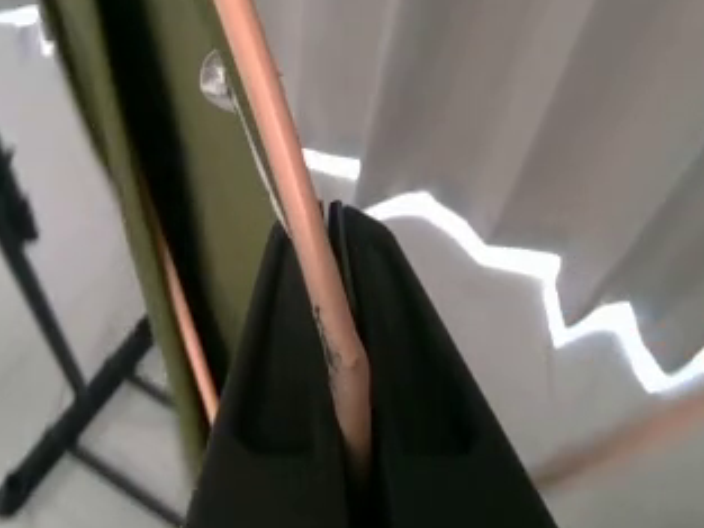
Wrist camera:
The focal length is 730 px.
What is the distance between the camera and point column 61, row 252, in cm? 127.1 cm
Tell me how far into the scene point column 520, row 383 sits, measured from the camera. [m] 1.241 m
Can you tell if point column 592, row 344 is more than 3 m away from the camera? no
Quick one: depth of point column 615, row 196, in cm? 113.1 cm
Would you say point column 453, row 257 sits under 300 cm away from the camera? yes
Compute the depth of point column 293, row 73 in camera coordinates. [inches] 51.5 in
